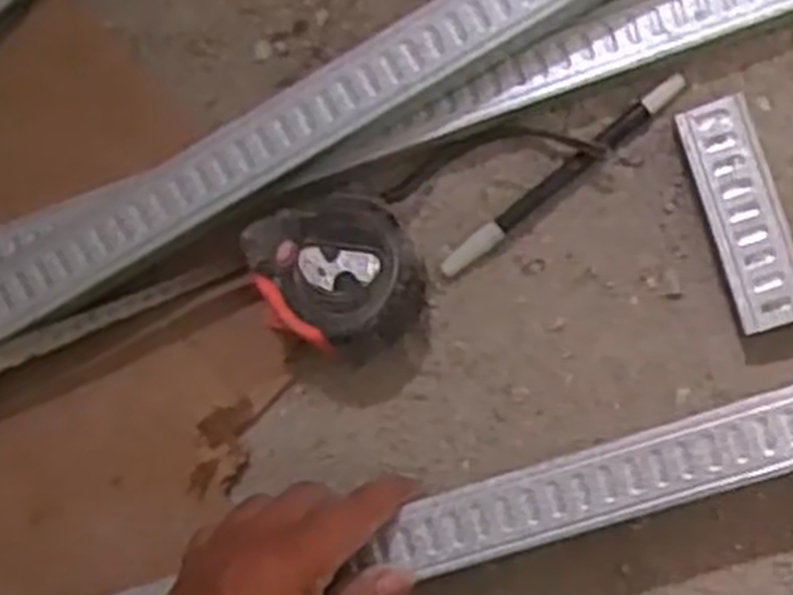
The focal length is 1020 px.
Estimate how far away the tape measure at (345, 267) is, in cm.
50.4
